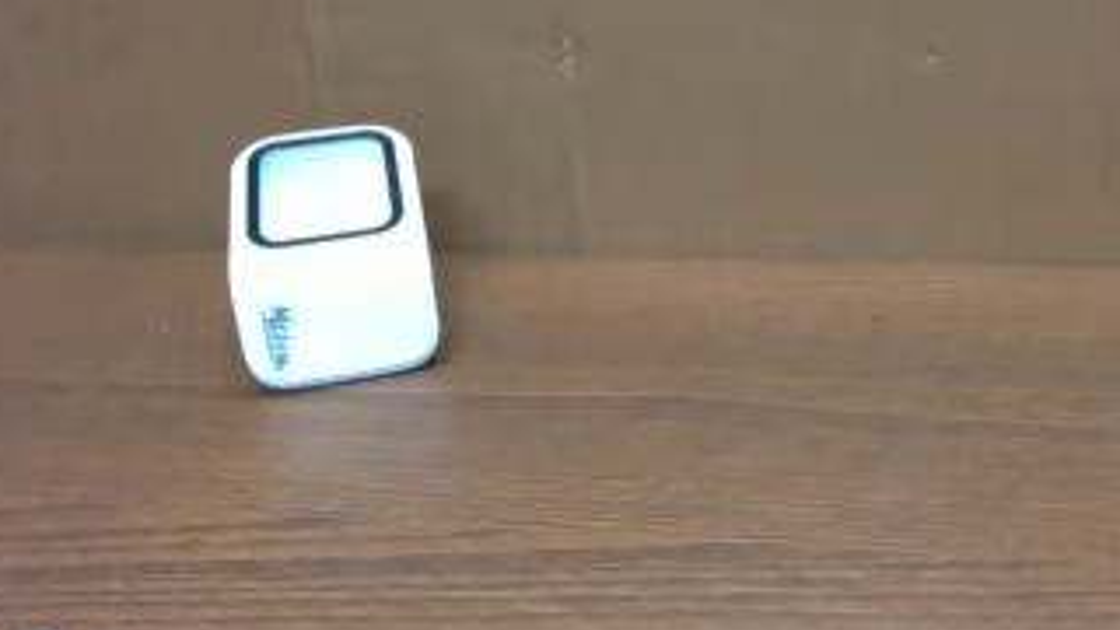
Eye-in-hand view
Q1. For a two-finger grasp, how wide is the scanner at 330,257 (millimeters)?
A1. Approx. 91mm

